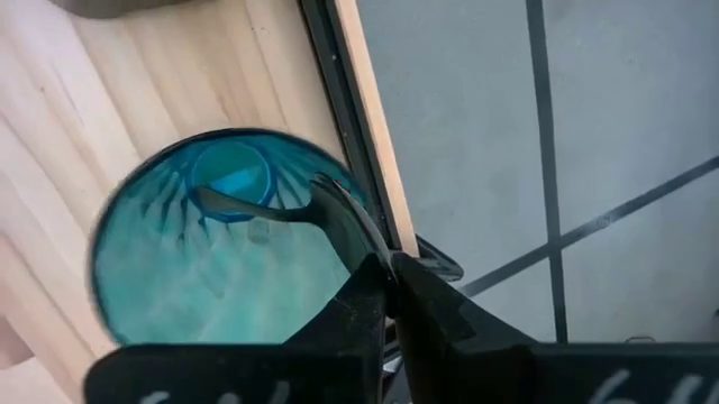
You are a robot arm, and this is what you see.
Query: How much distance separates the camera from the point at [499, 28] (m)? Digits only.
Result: 1.26
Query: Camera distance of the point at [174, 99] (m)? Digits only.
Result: 0.24
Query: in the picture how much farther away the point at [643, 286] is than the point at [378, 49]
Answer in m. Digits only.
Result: 0.89
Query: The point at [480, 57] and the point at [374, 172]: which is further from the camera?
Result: point at [480, 57]
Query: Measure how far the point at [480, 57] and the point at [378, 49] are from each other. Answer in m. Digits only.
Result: 0.39
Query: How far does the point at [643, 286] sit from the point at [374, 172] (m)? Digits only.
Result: 2.39
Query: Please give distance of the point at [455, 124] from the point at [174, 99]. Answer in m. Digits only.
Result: 1.17
